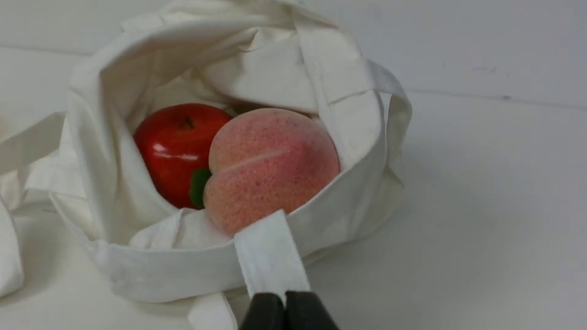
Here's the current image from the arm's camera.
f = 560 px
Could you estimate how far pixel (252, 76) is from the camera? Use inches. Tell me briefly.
About 14.3 in from the camera.
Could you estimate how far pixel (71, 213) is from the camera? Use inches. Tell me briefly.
Roughly 12.7 in.
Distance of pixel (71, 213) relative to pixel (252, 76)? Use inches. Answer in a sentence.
The distance is about 5.6 in.
